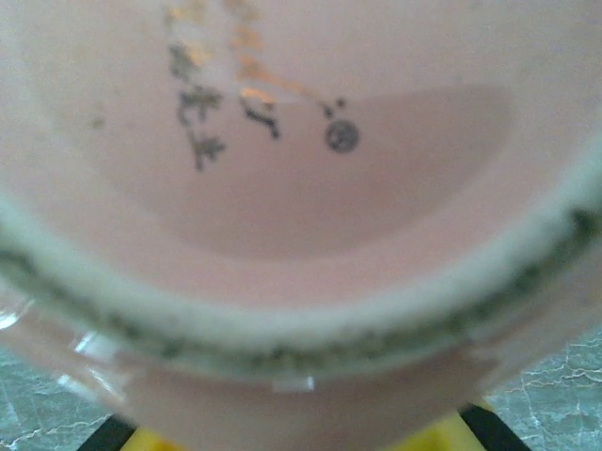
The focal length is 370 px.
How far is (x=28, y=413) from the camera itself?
0.136m

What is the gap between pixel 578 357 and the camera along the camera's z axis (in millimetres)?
130

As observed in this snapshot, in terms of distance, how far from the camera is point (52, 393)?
0.136 m

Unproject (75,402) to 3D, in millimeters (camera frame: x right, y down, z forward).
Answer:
(-81, 65, 135)

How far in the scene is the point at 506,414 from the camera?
13.0 cm

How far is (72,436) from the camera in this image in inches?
5.32

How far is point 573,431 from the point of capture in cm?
13.0

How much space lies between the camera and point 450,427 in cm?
5.6

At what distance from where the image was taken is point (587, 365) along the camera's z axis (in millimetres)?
130

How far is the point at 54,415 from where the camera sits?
0.445ft
